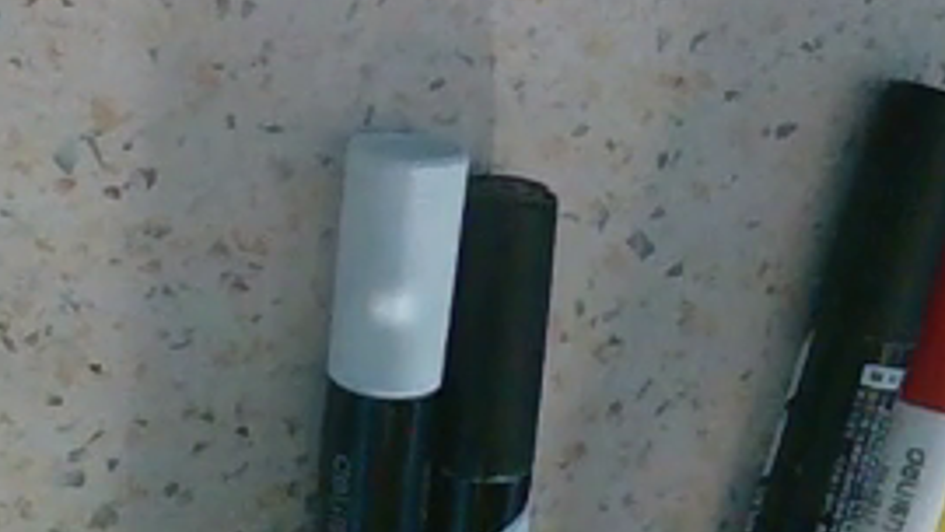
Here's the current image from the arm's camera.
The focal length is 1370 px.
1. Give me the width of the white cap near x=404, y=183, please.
Roughly 1.4 cm.
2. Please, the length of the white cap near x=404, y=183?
Roughly 3.3 cm.
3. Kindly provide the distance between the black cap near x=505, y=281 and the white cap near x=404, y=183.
Roughly 2.1 cm.
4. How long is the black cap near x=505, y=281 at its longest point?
Roughly 3.9 cm.
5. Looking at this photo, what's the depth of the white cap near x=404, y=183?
Roughly 16.5 cm.
